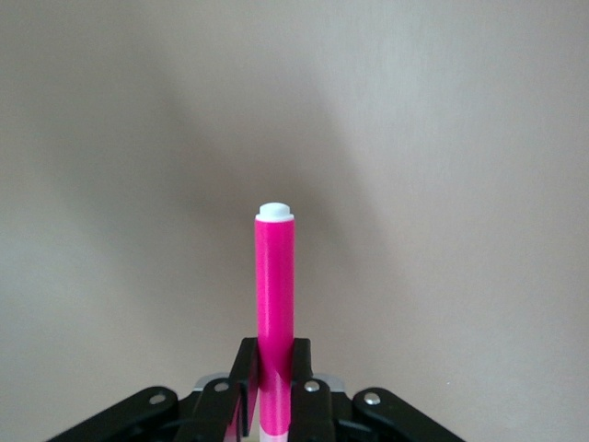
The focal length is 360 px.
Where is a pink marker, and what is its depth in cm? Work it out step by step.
Position in the image: (275, 304)
Opposite edges: (257, 322), (294, 322)
Size in pixels = 294 − 257 = 37 px
Real size ≈ 1.5 cm
Distance = focal length × real size ÷ size in pixels = 360 × 1.5 ÷ 37 = 14.6 cm
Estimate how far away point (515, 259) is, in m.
0.32
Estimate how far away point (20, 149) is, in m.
0.35
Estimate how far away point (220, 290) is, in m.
0.37
